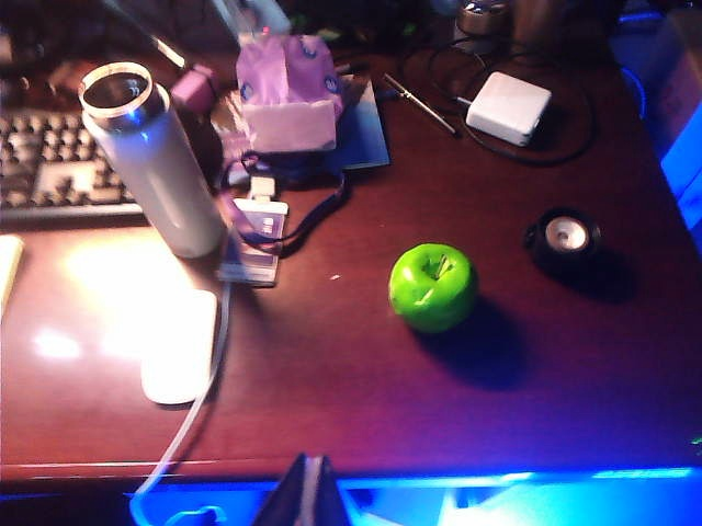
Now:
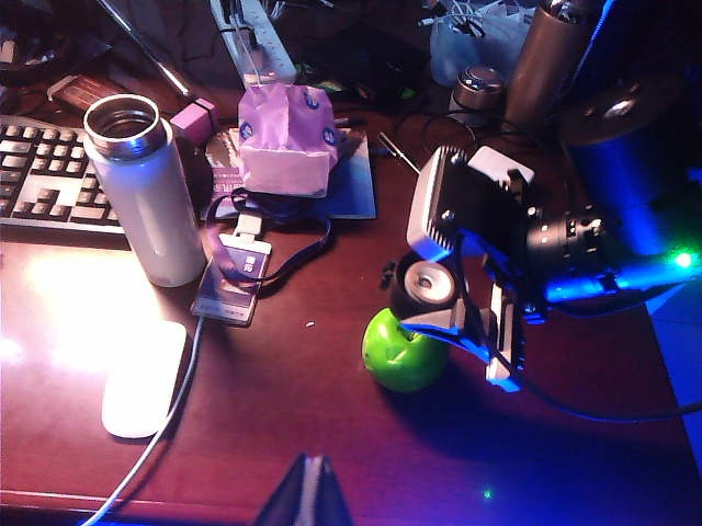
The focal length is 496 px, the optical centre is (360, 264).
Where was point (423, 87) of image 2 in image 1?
[424, 20]
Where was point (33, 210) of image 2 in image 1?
[51, 199]
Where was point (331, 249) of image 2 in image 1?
[348, 201]
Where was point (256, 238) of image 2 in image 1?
[271, 199]
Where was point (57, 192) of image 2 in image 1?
[71, 178]
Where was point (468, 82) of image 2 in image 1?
[471, 7]
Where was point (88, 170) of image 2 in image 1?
[97, 152]
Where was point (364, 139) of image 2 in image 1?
[369, 83]
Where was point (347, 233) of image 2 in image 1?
[362, 183]
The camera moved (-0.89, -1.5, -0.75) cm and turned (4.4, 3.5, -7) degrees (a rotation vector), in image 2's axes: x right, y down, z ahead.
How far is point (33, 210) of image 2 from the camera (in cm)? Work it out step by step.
In image 1: (51, 199)
Lens distortion: small
Without the rotation = (51, 199) rotated by (-4.4, -3.5, 7) degrees = (19, 195)
Parallax in y = 195 - 210 = -15 px
Pixels from centre = 195 - 264 = -69 px
Depth = (focal length * move down - pixels from centre * move ahead) / parallax = (496 * (-1.5) - (-69) * (-0.75)) / (-15) = (-744 - 51.75) / (-15) = -795.75 / (-15) = 53.0 cm
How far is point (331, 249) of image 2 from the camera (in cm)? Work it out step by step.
In image 1: (348, 201)
Lens distortion: small
Without the rotation = (348, 201) rotated by (-4.4, -3.5, 7) degrees = (323, 236)
Parallax in y = 236 - 249 = -13 px
Pixels from centre = 236 - 264 = -28 px
Depth = (focal length * move down - pixels from centre * move ahead) / parallax = (496 * (-1.5) - (-28) * (-0.75)) / (-13) = (-744 - 21) / (-13) = -765 / (-13) = 58.8 cm
